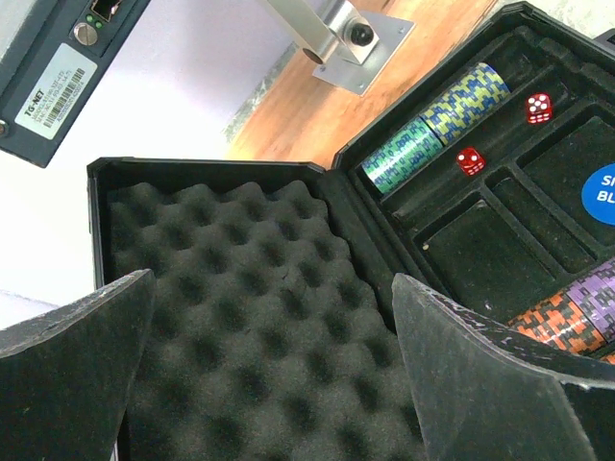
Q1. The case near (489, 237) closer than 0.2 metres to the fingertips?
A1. no

